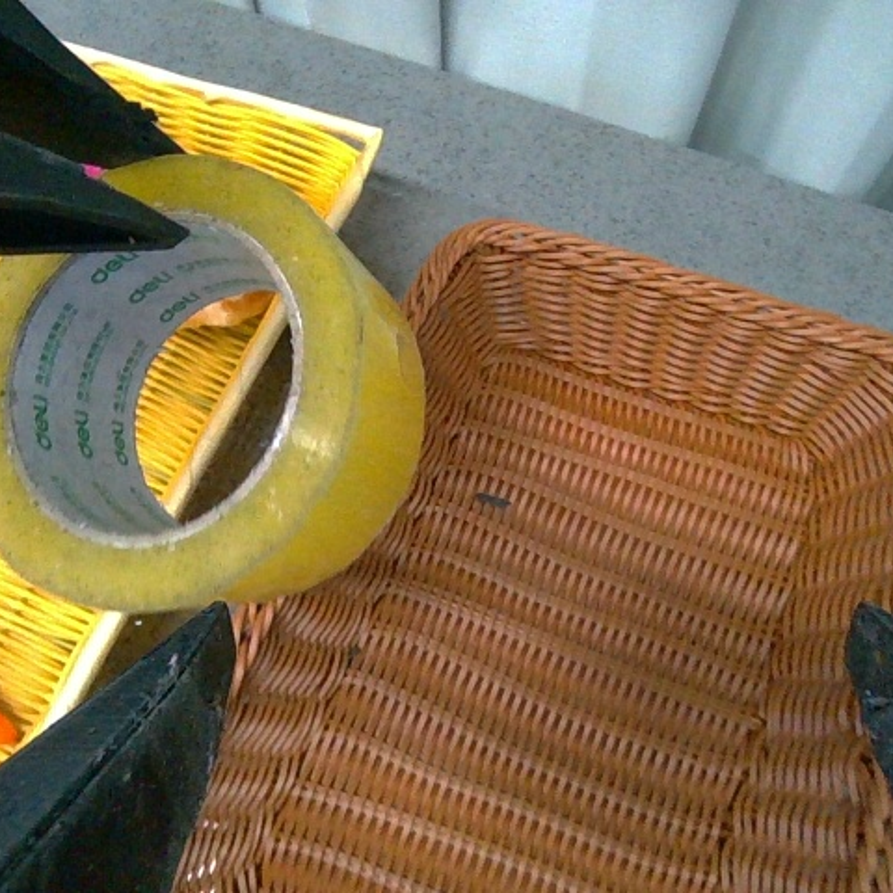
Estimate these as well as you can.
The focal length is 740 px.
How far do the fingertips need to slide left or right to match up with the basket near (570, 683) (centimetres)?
right by 3.5
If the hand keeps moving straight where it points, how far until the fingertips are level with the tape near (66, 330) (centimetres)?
11.0
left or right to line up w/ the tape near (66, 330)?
left
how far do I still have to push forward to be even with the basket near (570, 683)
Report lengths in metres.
0.146
